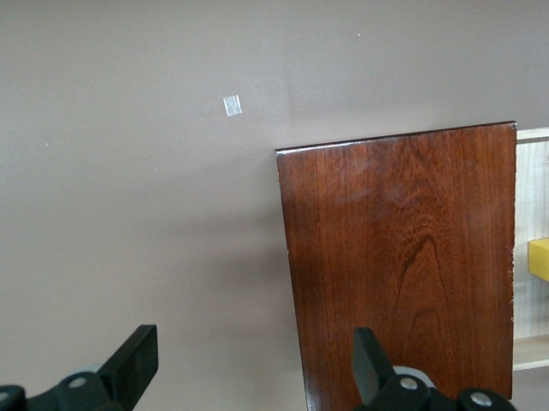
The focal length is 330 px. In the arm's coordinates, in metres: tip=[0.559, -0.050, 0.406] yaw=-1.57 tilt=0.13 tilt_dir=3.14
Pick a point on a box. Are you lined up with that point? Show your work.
Box: at (403, 265)
Where the gripper would land: (271, 193)
Error right in the image ≈ 0.152 m
Error up in the image ≈ -0.050 m
Image right, in the arm's axes = (cos(yaw), sin(yaw)) = (cos(-1.57), sin(-1.57)) = (0.001, -1.000)
Image up, in the arm's axes = (-sin(yaw), cos(yaw)) = (1.000, 0.001)
Move = error right × image right + error up × image up = 0.152 × (0.001, -1.000) + (-0.050) × (1.000, 0.001) = (-0.050, -0.152) m
Goal = tip + move = (0.559, -0.050) + (-0.050, -0.152) = (0.509, -0.202) m
Distance to move = √((-0.050)² + (-0.152)²) = 0.160 m
Lined up (within 0.02 m)? 0.160 ≥ 0.02, so no
